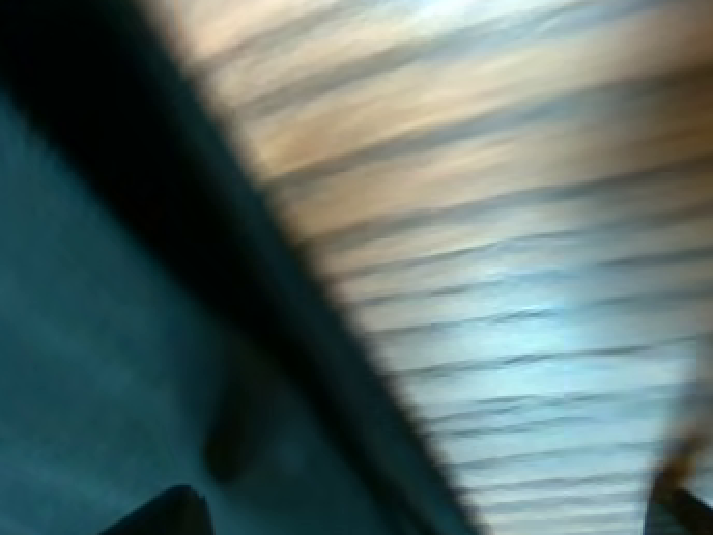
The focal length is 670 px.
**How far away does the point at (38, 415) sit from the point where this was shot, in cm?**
12.4 centimeters

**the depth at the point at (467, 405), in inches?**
3.7 inches

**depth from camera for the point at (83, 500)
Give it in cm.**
13.0 centimeters

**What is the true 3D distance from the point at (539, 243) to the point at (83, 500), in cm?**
10.1 centimeters

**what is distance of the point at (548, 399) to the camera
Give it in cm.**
8.9 centimeters

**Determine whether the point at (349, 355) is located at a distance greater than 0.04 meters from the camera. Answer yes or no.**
yes

